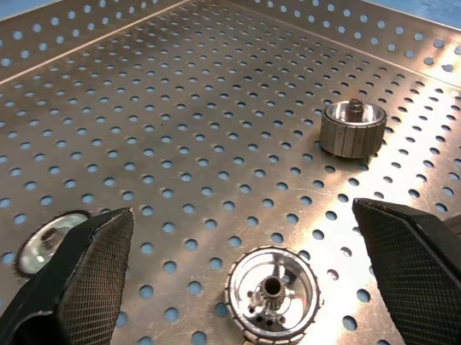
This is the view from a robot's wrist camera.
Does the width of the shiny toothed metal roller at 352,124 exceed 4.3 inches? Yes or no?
No
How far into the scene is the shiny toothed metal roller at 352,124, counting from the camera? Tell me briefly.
Estimated at 10.2 inches.
